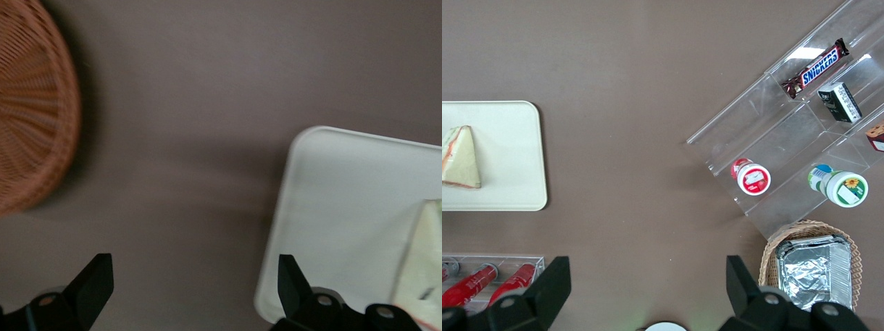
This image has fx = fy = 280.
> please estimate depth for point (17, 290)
42.6 cm
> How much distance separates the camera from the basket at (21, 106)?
34.3 cm
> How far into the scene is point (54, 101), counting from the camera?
33.3 cm
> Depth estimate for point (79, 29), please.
32.3 cm
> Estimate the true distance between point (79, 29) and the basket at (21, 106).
12.0 cm
